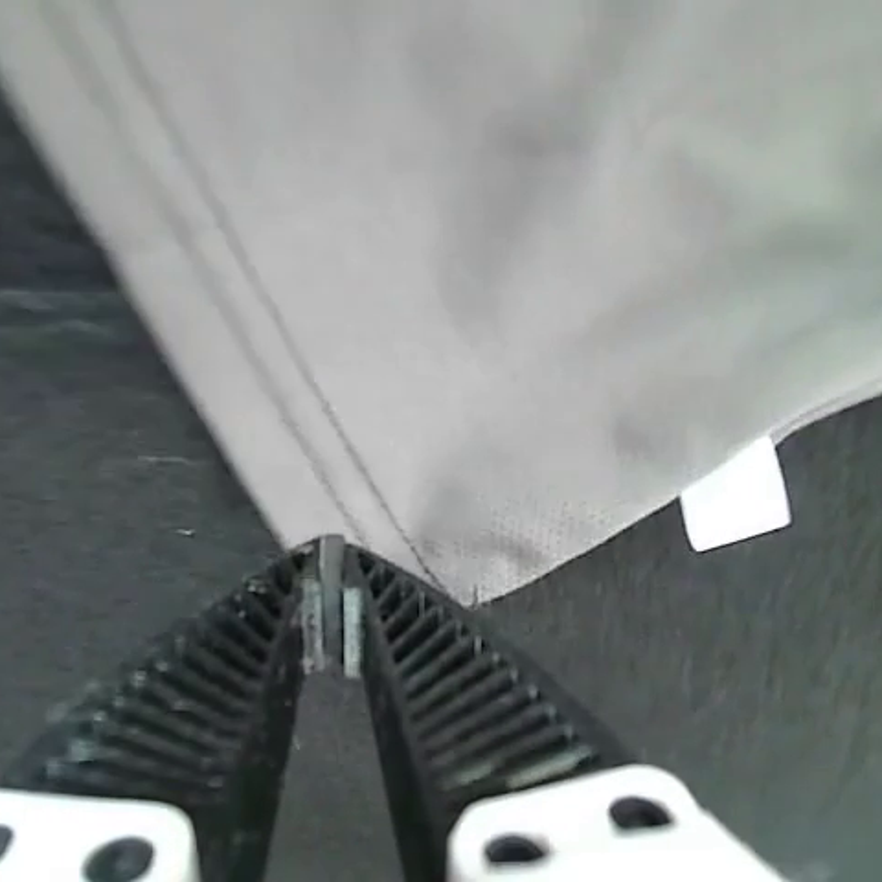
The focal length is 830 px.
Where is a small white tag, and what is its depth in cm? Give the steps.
Location: (735, 504)
Opposite edges: (682, 510), (784, 479)
Size in the image = sqrt((784 - 682)^2 + (510 - 479)^2) = 107 px
Physical size: about 2.1 cm
Distance from the camera = focal length * physical size / size in the image = 830 * 2.1 / 107 = 16.3 cm
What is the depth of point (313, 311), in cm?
16.2
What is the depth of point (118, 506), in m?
0.174
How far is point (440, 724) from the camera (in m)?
0.090
